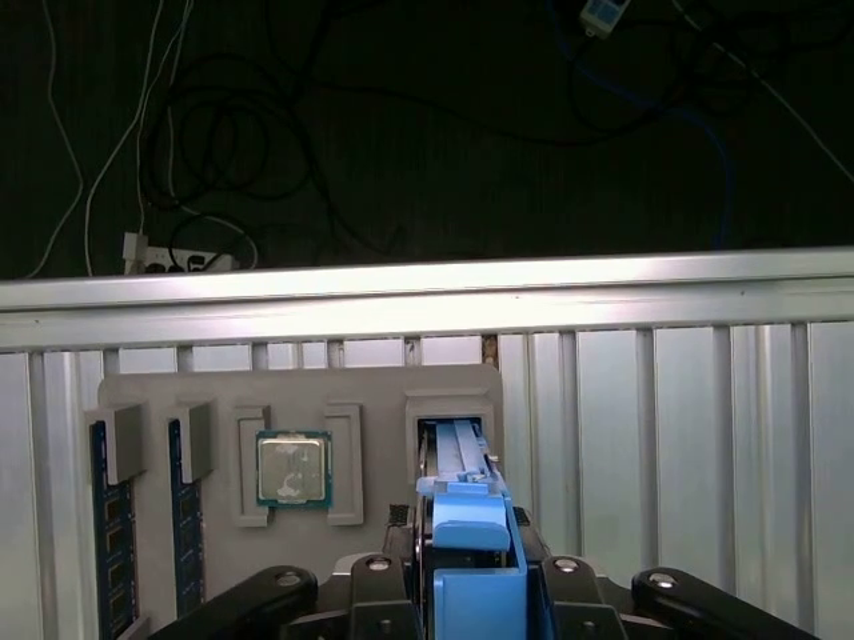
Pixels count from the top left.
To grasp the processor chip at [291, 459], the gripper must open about 3.3 centimetres.
